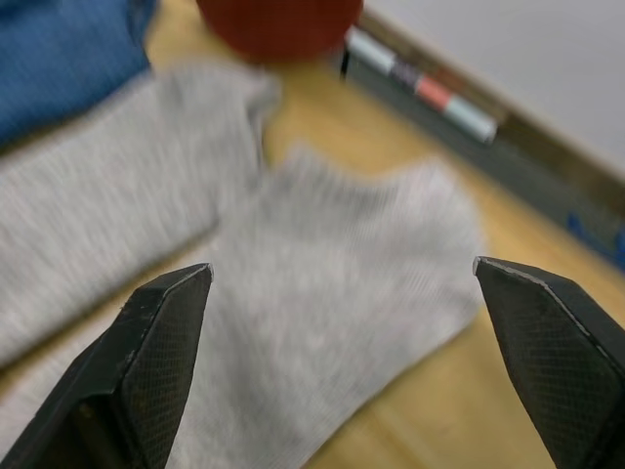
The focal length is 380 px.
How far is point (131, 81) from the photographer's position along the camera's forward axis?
187 mm

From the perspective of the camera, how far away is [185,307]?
84 mm

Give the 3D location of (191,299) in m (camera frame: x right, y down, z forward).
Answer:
(-0.029, 0.015, 0.089)

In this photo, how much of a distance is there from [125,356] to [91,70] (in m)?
0.176

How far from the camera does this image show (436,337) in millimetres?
145

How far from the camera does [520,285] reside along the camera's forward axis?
0.082 m

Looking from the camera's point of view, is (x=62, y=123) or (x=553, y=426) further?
(x=62, y=123)

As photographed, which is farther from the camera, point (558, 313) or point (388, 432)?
point (388, 432)

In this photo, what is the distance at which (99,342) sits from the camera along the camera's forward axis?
6.5cm

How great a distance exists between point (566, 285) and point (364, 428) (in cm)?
8.8

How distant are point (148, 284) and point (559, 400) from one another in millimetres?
83

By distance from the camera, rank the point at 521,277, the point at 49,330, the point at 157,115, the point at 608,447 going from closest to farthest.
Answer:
the point at 608,447, the point at 521,277, the point at 49,330, the point at 157,115

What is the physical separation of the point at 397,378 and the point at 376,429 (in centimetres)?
1.9

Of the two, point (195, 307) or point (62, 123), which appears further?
point (62, 123)

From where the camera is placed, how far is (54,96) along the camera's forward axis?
0.173m

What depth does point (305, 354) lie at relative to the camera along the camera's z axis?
0.137 meters

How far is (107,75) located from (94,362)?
170 mm

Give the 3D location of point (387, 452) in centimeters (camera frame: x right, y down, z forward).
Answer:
(2.5, 7.6, 13.2)

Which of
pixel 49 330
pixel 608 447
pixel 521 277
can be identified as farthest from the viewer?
pixel 49 330

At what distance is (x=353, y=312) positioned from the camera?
14.6 centimetres

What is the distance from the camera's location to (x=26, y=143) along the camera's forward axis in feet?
0.552

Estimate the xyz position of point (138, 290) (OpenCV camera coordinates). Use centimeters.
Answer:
(-3.6, 1.2, 7.8)

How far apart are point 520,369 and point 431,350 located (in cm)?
6.4
